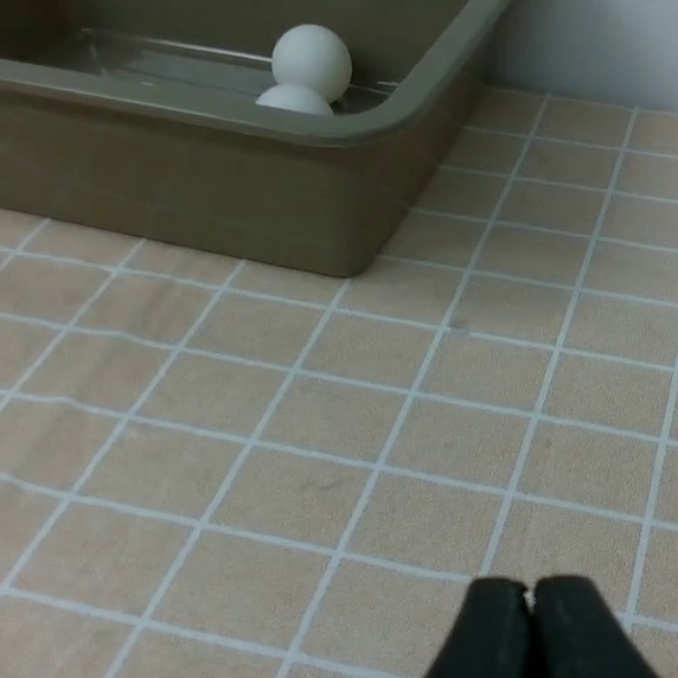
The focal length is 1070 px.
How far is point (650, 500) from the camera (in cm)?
37.1
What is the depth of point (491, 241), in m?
0.485
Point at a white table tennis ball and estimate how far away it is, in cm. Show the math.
Location: (311, 55)
Edges: (275, 46), (351, 73)
Size in the image = √((351 − 275)² + (73 − 46)²) = 81 px
Physical size ≈ 3.9 cm
Distance from the camera = focal length × physical size / size in the image = 1070 × 3.9 / 81 = 51.5 cm
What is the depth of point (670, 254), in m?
0.480
